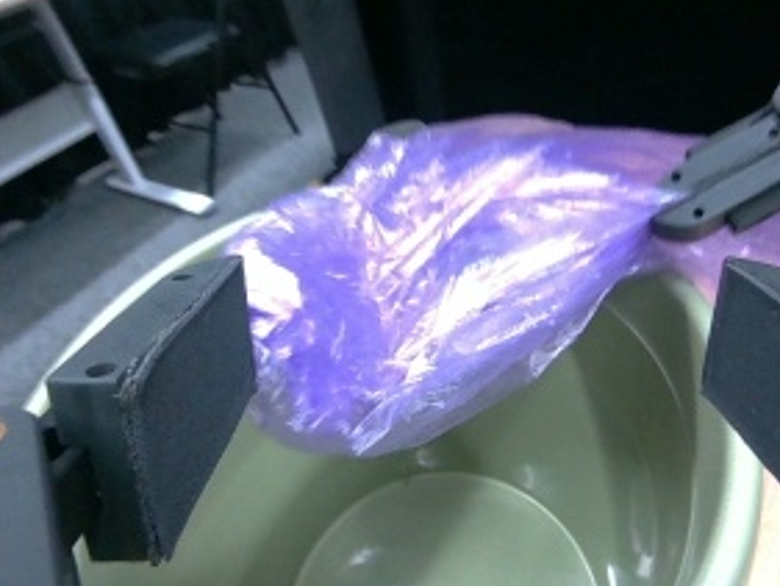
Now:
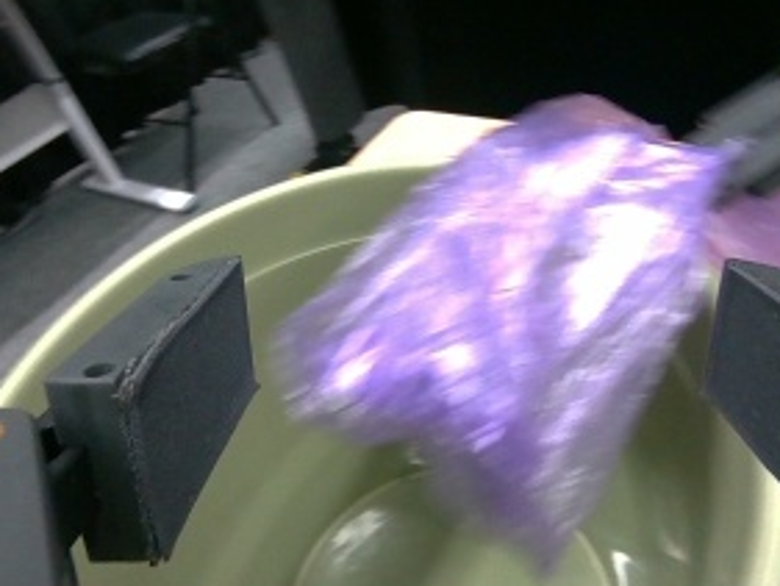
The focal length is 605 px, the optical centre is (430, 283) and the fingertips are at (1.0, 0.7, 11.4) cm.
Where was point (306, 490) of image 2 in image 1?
[313, 486]
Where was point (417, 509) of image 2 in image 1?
[417, 509]
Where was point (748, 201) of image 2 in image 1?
[723, 229]
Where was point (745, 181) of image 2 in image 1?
[720, 211]
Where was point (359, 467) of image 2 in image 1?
[360, 469]
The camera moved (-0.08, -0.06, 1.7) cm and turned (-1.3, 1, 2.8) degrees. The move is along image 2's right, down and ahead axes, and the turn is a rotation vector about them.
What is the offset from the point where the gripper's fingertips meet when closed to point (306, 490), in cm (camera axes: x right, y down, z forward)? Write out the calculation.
Match in image 1: (313, 486)
Lens distortion: small, but the point shifts too little to triangulate reliably
Estimated depth ≈ 30.9 cm
Right of the camera = (x - centre x) × depth / focal length = (306 - 430) × 30.9 / 605 = -6.3 cm
Down from the camera = (y - centre y) × depth / focal length = (490 - 283) × 30.9 / 605 = 10.6 cm
Offset = (right, down, depth) - fingertips = (-6.3, 10.6, 30.9) - (1.0, 0.7, 11.4) = (-7.3, 9.9, 19.5) cm
Between the fingers? no
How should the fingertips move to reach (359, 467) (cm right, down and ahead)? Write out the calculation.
Match in image 1: (360, 469)
Lens distortion: small
Corrected for the turn = (360, 469) rotated by (1.3, -1, -2.8) degrees = (359, 458)
Parallax in y = 458 - 467 = -9 px, too small to triangulate
Estimated depth ≈ 33.9 cm
Right of the camera = (x - centre x) × depth / focal length = (359 - 430) × 33.9 / 605 = -4.0 cm
Down from the camera = (y - centre y) × depth / focal length = (467 - 283) × 33.9 / 605 = 10.3 cm
Offset = (right, down, depth) - fingertips = (-4.0, 10.3, 33.9) - (1.0, 0.7, 11.4) = (-5.0, 9.6, 22.5) cm
Between the fingers? no
